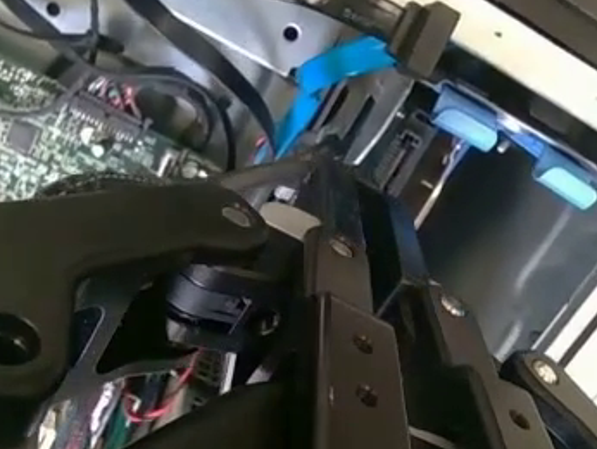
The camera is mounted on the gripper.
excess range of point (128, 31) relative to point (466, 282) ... 55 millimetres
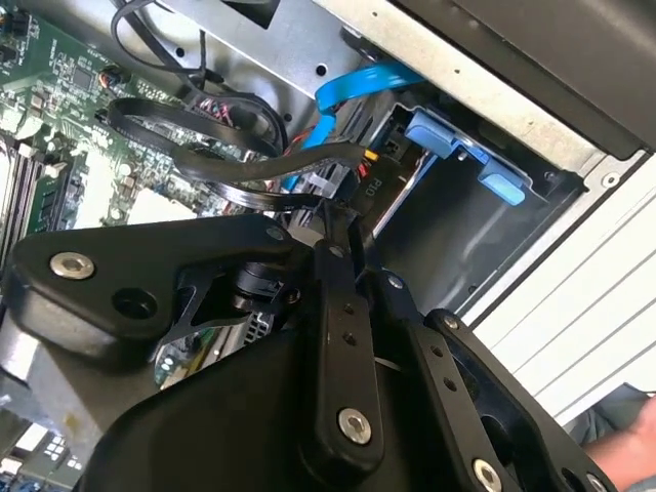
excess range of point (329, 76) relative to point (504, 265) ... 31 millimetres
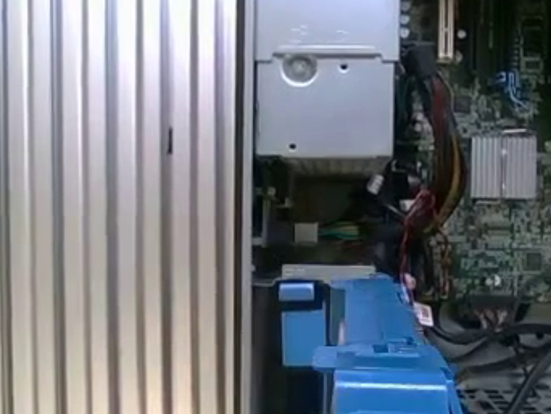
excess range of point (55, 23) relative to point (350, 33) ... 183 millimetres
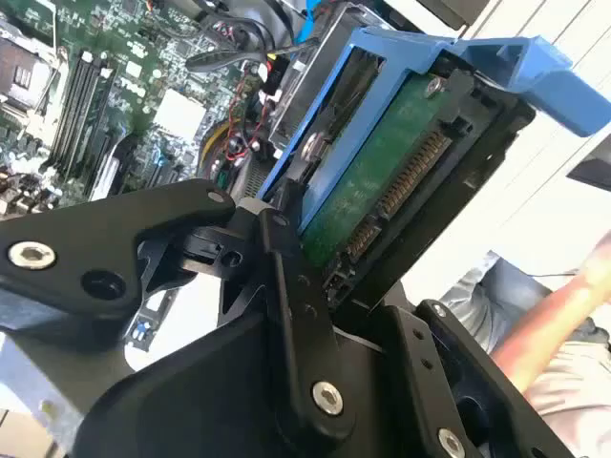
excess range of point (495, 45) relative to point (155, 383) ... 25 millimetres
